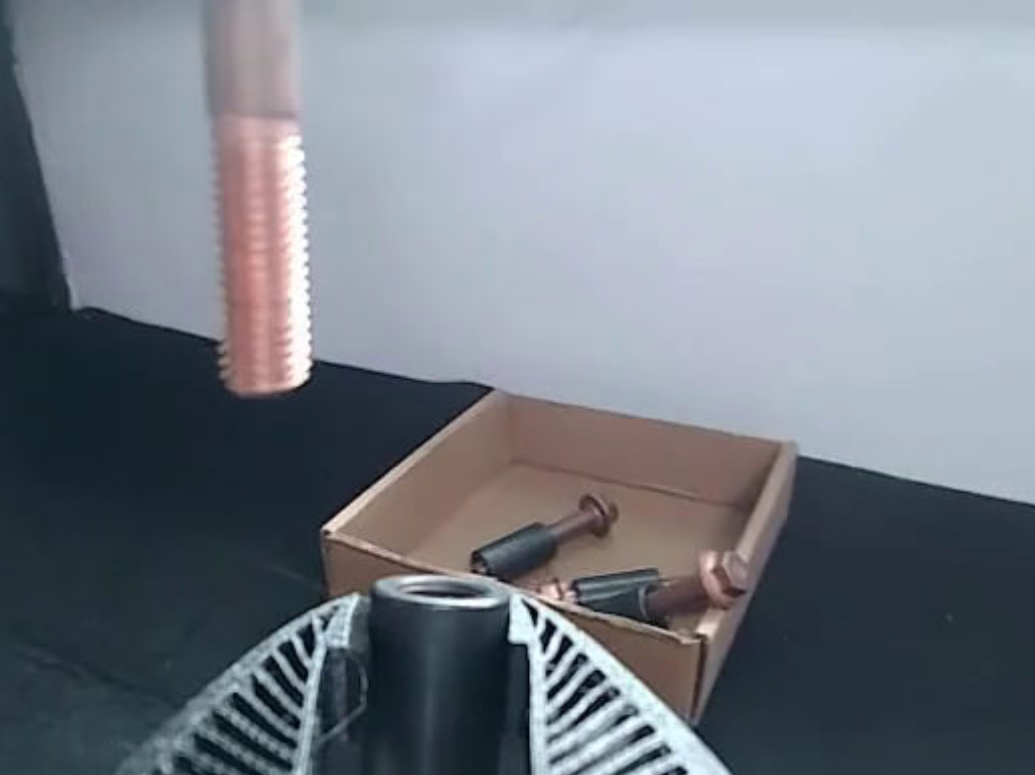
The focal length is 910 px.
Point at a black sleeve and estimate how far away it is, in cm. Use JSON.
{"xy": [441, 717], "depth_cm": 11.9}
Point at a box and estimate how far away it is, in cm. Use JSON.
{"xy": [748, 554], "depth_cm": 32.6}
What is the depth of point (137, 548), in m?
0.400
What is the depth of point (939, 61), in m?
0.372
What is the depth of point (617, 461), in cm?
44.0
